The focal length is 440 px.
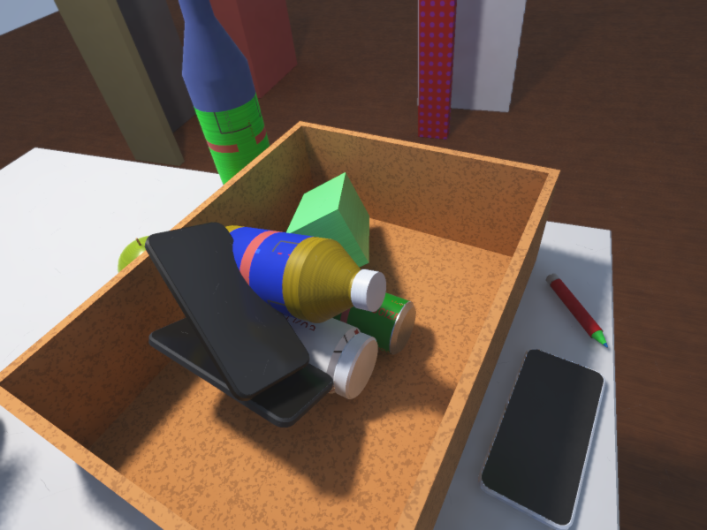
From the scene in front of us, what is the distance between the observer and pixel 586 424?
0.360 m

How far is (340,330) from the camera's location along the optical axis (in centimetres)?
38.1

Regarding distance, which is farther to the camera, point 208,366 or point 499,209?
point 499,209

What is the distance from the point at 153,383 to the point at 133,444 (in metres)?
0.060

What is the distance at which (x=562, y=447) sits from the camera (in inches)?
13.75

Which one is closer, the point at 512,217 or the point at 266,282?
the point at 266,282

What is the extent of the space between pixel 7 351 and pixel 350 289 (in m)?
0.417

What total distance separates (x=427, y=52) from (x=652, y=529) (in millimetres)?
1680

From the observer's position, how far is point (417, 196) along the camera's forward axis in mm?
516

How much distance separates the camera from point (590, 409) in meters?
0.368

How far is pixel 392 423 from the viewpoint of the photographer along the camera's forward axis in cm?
38.2

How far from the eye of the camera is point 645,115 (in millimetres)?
2005

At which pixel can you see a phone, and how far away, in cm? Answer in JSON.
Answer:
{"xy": [544, 438], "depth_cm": 35.5}

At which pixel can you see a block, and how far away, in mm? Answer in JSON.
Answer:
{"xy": [335, 217], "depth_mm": 401}

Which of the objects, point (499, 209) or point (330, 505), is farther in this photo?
point (499, 209)

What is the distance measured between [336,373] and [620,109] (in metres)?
2.257

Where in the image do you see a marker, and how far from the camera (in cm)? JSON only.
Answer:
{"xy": [576, 308], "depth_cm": 43.6}

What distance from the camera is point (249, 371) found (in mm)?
311

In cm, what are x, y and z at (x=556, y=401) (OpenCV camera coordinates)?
(17.2, 11.6, 37.6)

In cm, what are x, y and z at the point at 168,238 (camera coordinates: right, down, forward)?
(-14.1, -2.0, 33.8)
